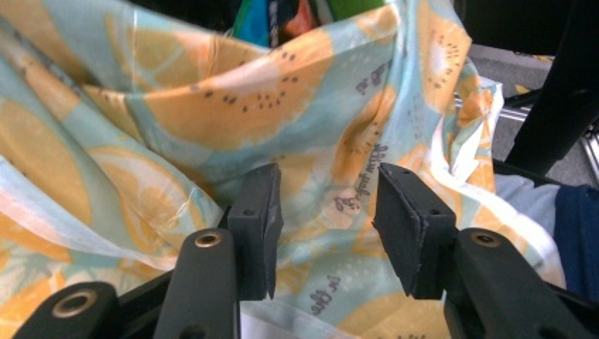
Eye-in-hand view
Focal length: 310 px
[request] How far is the point at <351, 37> from me, looking through this camera?
[reply] From where the picture was taken, the point at <351, 37> is about 10.5 cm away.
[request] Where along the depth axis is the point at <574, 226>, counting from the camera?
[reply] The photo places the point at <574, 226> at a depth of 23.1 cm.
[request] Find which of the point at <496, 184> and the point at <496, 325> lies farther from the camera.
[reply] From the camera's viewpoint, the farther of the point at <496, 184> and the point at <496, 325> is the point at <496, 184>.
